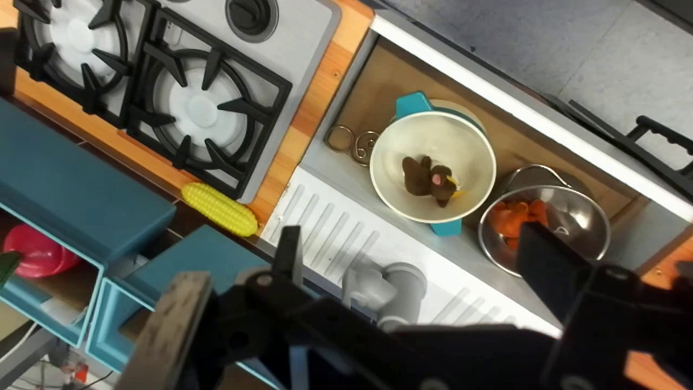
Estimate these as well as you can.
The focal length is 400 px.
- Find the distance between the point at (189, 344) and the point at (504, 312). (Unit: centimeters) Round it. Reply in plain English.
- I'd say 40cm.
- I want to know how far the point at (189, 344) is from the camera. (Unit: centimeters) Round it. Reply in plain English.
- 8cm.
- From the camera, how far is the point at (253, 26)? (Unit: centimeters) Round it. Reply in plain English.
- About 35cm.
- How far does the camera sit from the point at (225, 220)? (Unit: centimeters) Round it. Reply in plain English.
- I'd say 43cm.
